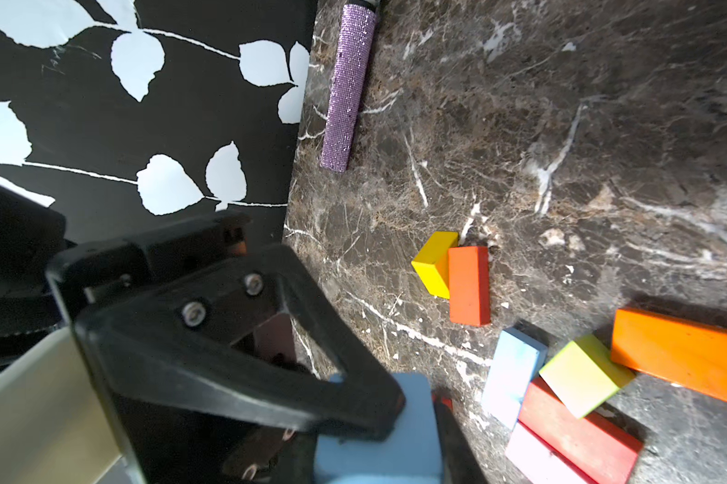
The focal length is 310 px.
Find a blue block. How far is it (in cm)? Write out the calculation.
Position in the image: (388, 473)
Edges: (317, 441), (438, 441)
Size in the image = 438 - 317 = 121 px
Real size ≈ 2.9 cm
Depth = focal length · real size / size in the image = 310 · 2.9 / 121 = 7.4 cm
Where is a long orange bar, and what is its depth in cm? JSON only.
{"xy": [703, 350], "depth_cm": 14.6}
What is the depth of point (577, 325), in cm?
20.1
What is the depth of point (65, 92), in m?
0.439
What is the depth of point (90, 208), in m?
0.493
